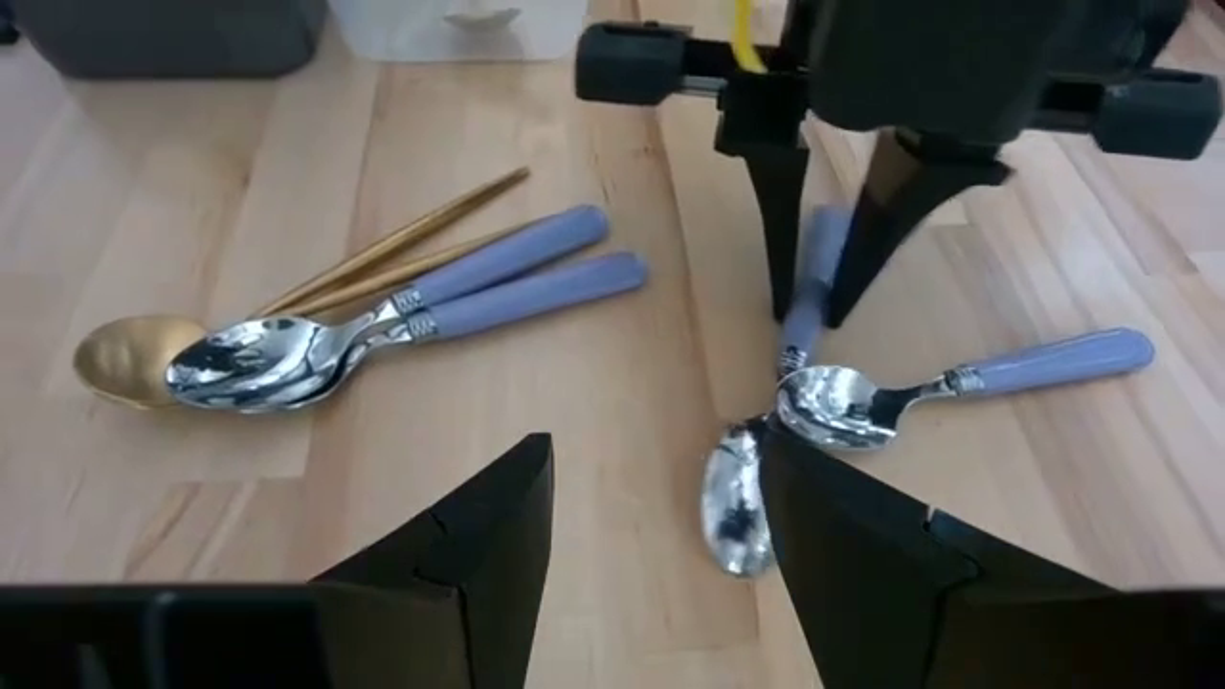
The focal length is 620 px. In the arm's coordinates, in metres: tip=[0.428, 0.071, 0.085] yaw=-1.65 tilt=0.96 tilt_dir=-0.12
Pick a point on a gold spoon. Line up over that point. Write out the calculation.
Gold spoon: at (125, 353)
Going straight down, the gripper lands at: (626, 586)
Offset right in the image ≈ -0.165 m
Offset up in the image ≈ 0.066 m
Image right, in the arm's axes = (cos(yaw), sin(yaw)) = (cos(-1.65), sin(-1.65)) = (-0.079, -0.997)
Image up, in the arm's axes = (-sin(yaw), cos(yaw)) = (0.997, -0.079)
Move = offset right * image right + offset up * image up = -0.165 * (-0.079, -0.997) + 0.066 * (0.997, -0.079) = (0.079, 0.159) m
Target = tip + move = (0.428, 0.071) + (0.079, 0.159) = (0.507, 0.230) m
Distance to move = sqrt(0.079^2 + 0.159^2) = 0.178 m
Lined up already (within 0.02 m)? 0.178 >= 0.02, so no
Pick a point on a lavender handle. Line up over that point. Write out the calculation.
Lavender handle: at (605, 276)
Going straight down, the gripper lands at: (626, 586)
Offset right in the image ≈ -0.007 m
Offset up in the image ≈ 0.114 m
Image right, in the arm's axes = (cos(yaw), sin(yaw)) = (cos(-1.65), sin(-1.65)) = (-0.079, -0.997)
Image up, in the arm's axes = (-sin(yaw), cos(yaw)) = (0.997, -0.079)
Move = offset right * image right + offset up * image up = -0.007 * (-0.079, -0.997) + 0.114 * (0.997, -0.079) = (0.114, -0.002) m
Target = tip + move = (0.428, 0.071) + (0.114, -0.002) = (0.542, 0.069) m
Distance to move = sqrt(0.114^2 + (-0.002)^2) = 0.114 m
Lined up already (within 0.02 m)? 0.114 >= 0.02, so no
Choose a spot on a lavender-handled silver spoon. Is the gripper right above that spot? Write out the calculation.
Lavender-handled silver spoon: at (835, 410)
Going straight down, the gripper lands at: (626, 586)
Offset right in the image ≈ 0.071 m
Offset up in the image ≈ 0.055 m
Image right, in the arm's axes = (cos(yaw), sin(yaw)) = (cos(-1.65), sin(-1.65)) = (-0.079, -0.997)
Image up, in the arm's axes = (-sin(yaw), cos(yaw)) = (0.997, -0.079)
Move = offset right * image right + offset up * image up = 0.071 * (-0.079, -0.997) + 0.055 * (0.997, -0.079) = (0.049, -0.075) m
Target = tip + move = (0.428, 0.071) + (0.049, -0.075) = (0.477, -0.004) m
Distance to move = sqrt(0.049^2 + (-0.075)^2) = 0.090 m
Lined up (within 0.02 m)? 0.090 >= 0.02, so no
